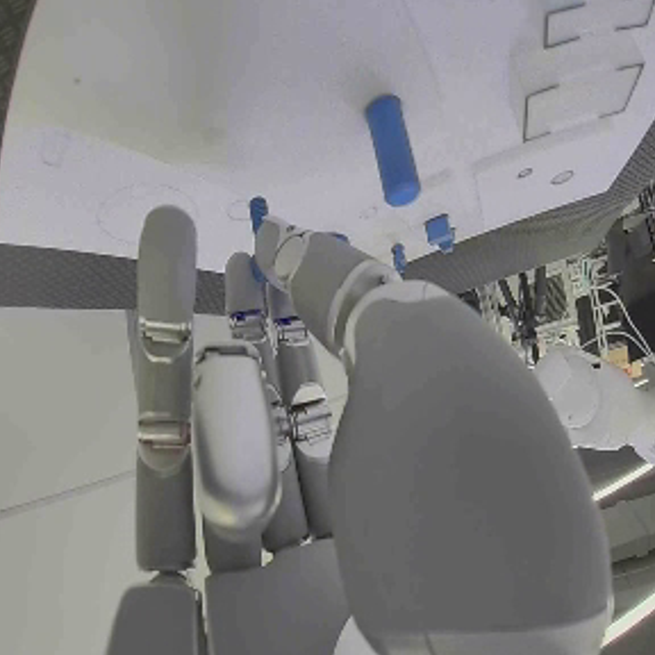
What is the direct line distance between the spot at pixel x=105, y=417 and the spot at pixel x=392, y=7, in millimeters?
1112
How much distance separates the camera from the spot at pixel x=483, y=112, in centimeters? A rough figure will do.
14
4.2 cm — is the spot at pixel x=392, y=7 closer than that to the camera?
Nope.
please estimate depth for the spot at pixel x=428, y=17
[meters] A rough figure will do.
0.09
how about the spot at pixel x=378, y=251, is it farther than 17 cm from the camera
Yep.
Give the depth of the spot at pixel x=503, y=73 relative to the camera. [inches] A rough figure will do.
5
